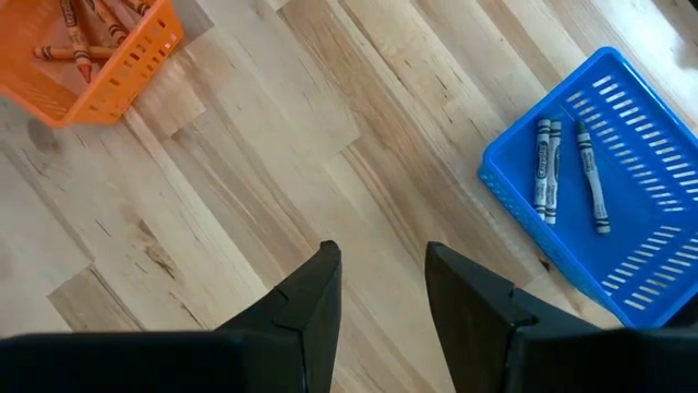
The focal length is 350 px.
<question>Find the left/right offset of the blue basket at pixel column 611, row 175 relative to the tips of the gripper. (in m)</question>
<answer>0.188 meters right</answer>
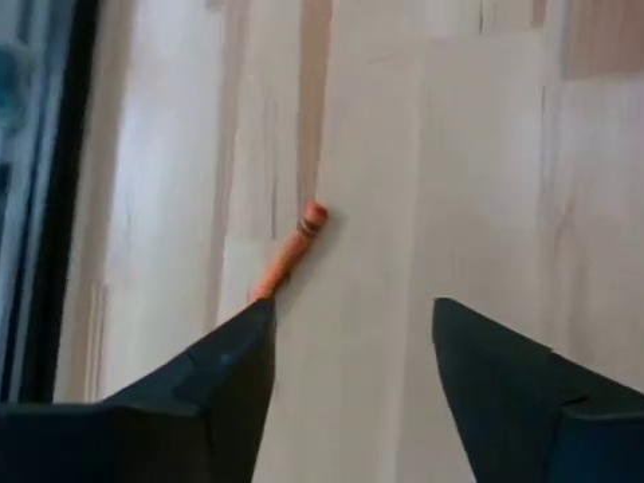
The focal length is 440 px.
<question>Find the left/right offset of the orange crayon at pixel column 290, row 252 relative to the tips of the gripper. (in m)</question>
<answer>0.024 meters left</answer>
